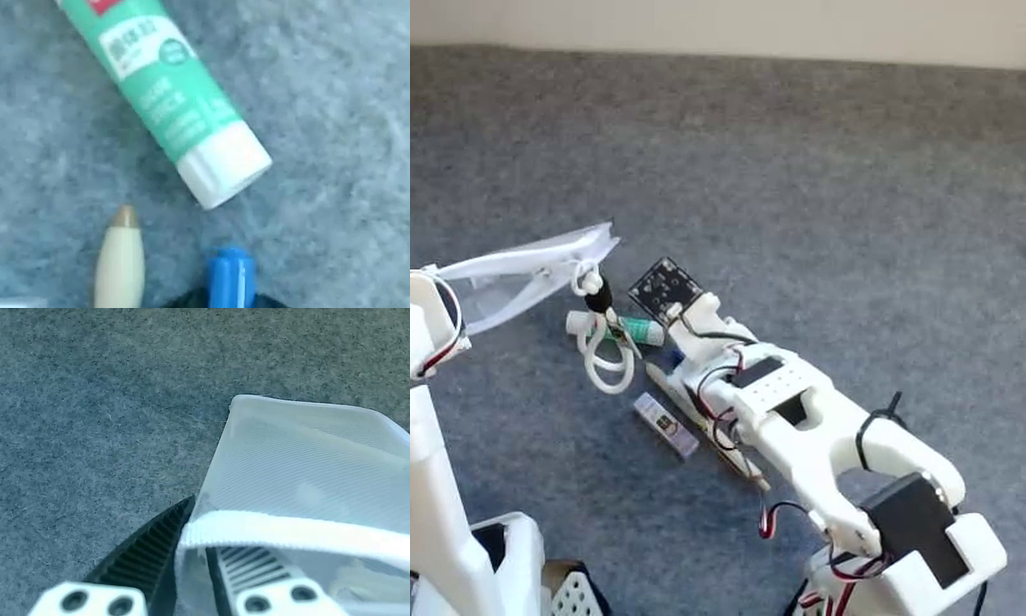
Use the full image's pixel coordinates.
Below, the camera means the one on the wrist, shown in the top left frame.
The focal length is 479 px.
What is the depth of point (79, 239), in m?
0.119
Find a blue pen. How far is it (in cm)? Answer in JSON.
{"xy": [229, 280], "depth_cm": 11.3}
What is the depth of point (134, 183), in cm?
12.3
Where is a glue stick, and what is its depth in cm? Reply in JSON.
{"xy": [154, 81], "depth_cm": 11.2}
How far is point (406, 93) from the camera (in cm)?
13.6
